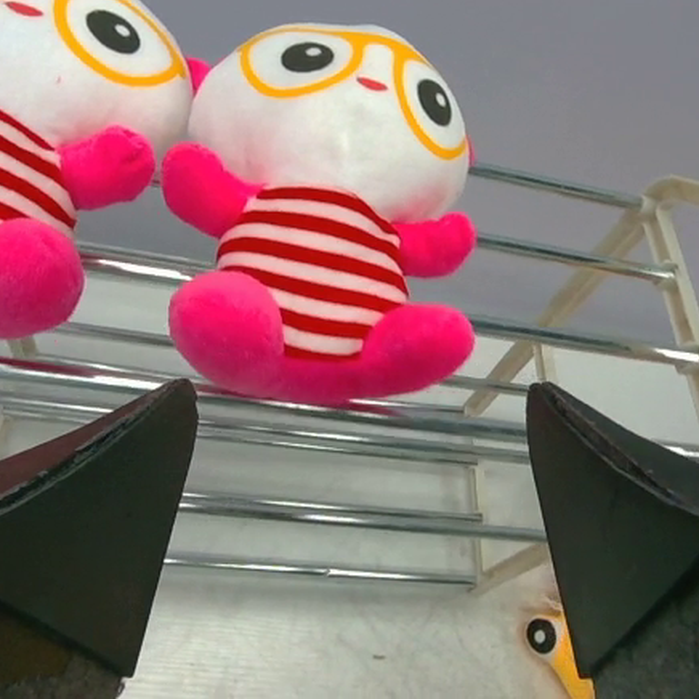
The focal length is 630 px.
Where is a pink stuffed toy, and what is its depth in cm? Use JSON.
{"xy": [329, 161], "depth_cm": 24.6}
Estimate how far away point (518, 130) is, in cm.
55.4
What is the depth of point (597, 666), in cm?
10.3
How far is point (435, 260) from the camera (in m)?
0.27
